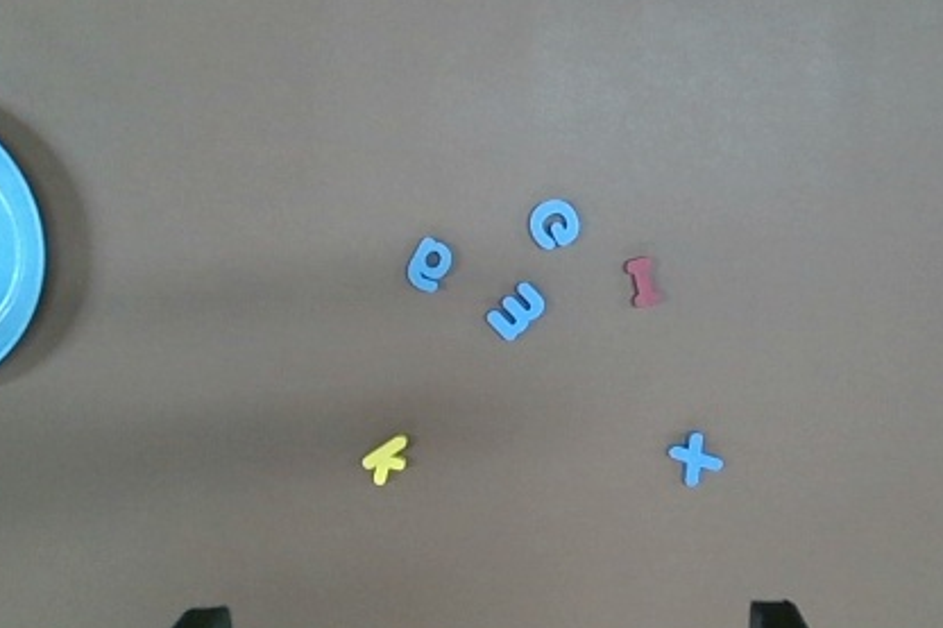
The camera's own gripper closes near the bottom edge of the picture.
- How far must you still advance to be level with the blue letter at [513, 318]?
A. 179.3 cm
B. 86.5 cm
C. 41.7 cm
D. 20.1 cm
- C.
